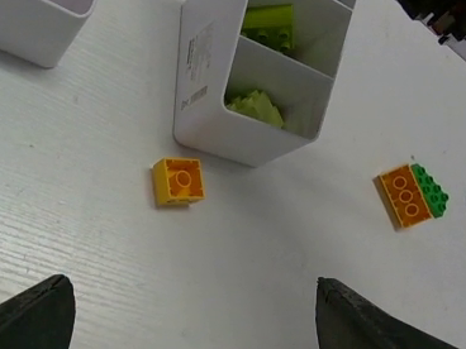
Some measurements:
Prompt: To help a person at the camera spot the orange lego near (176, 176), should I tell them it's left or right of the small green lego near (266, 24)?
Response: Left

Prompt: To list the orange lego near (176, 176) ahead of the small green lego near (266, 24) when naming things across the image from one edge to the other, which edge, right or left, do you begin at?
Response: Left

